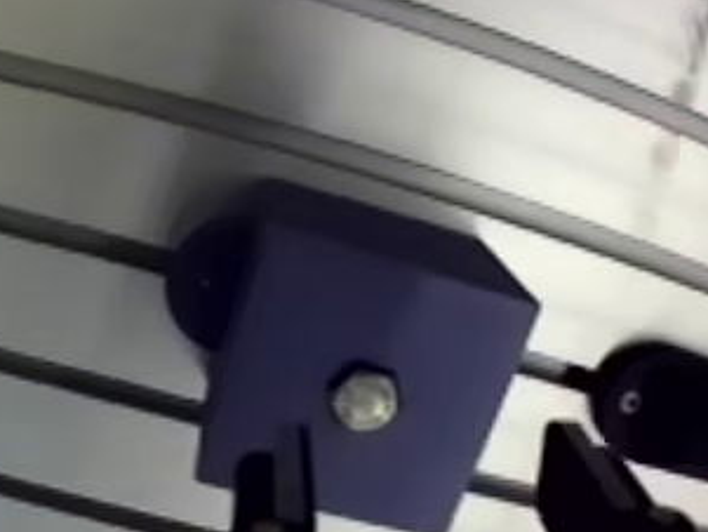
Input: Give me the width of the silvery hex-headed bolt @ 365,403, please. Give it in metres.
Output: 0.018 metres.
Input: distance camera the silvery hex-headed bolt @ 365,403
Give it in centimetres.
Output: 23.5 centimetres.
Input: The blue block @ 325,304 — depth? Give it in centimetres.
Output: 22.8 centimetres.
